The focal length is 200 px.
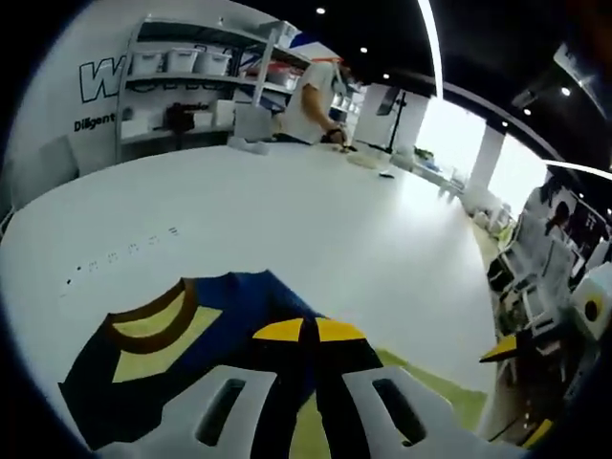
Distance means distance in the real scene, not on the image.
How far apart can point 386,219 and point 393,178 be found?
620 mm

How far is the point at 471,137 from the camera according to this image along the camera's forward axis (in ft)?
11.689

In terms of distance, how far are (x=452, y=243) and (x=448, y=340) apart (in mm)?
400

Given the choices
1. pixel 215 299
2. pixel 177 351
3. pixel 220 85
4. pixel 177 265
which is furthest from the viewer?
pixel 220 85

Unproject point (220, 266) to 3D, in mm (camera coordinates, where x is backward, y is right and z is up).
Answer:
(-263, -127, -52)

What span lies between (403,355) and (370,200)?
504 mm

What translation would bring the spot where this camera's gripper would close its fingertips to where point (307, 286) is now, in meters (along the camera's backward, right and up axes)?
(-0.150, -0.002, -0.028)

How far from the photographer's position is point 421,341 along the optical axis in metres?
0.219

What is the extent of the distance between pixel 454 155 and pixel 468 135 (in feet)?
2.365

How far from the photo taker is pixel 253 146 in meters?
0.836

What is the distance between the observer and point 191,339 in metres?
0.160

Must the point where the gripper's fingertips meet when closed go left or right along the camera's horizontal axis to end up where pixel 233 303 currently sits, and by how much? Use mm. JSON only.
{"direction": "left", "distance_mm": 87}

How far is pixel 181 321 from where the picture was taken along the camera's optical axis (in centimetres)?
17.2

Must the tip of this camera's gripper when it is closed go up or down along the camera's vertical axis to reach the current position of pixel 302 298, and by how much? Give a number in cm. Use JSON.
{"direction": "down", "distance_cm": 4.0}

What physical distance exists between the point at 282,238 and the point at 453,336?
0.340 m

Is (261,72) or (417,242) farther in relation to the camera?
(261,72)

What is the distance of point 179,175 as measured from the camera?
487mm

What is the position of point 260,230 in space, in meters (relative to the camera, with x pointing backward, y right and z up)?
(-0.360, -0.090, -0.003)

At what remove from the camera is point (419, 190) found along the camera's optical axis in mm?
994

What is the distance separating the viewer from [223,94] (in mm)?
2072

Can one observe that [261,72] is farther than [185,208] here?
Yes

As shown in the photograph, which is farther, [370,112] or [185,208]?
[370,112]

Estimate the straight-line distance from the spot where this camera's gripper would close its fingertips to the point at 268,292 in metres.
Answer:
0.132

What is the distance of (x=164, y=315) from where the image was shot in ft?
0.555

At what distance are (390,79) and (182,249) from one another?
5.953 m

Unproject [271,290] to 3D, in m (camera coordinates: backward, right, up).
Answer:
(-0.247, -0.050, -0.077)

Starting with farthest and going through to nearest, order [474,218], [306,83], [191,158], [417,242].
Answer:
[474,218], [306,83], [191,158], [417,242]
